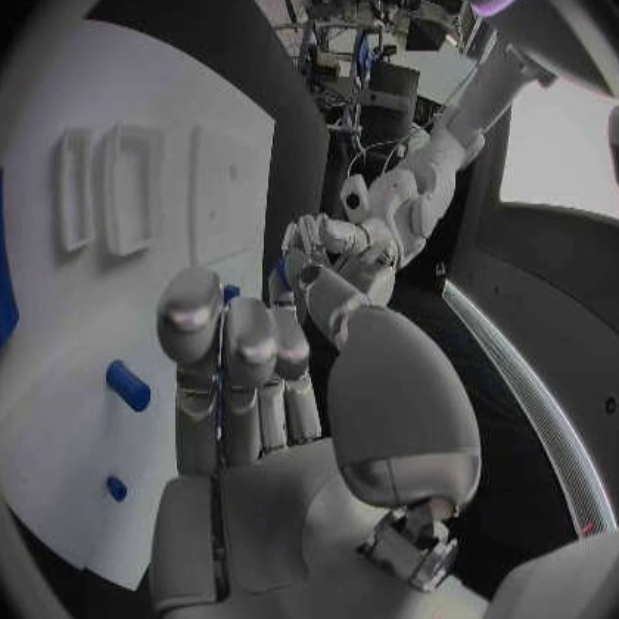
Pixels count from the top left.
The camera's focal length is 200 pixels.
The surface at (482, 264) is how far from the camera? Roughly 206.9 cm.
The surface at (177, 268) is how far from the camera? Roughly 16.1 cm.
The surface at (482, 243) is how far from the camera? Roughly 204.2 cm.
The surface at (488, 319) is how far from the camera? Roughly 192.0 cm.
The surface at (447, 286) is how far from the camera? Roughly 308.5 cm.
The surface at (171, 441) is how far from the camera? Roughly 17.6 cm.
